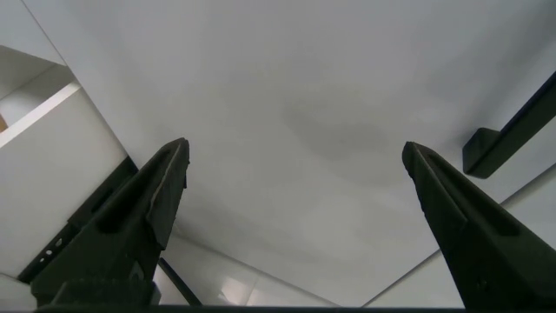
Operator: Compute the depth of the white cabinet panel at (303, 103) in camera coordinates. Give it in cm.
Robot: approx. 21.5 cm
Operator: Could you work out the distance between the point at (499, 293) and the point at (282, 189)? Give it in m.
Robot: approx. 0.256 m
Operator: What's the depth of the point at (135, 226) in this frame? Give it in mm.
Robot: approx. 79 mm
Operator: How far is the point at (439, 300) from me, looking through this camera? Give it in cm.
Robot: approx. 36.5 cm
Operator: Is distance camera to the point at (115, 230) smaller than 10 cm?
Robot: yes
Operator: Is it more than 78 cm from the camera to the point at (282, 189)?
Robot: no
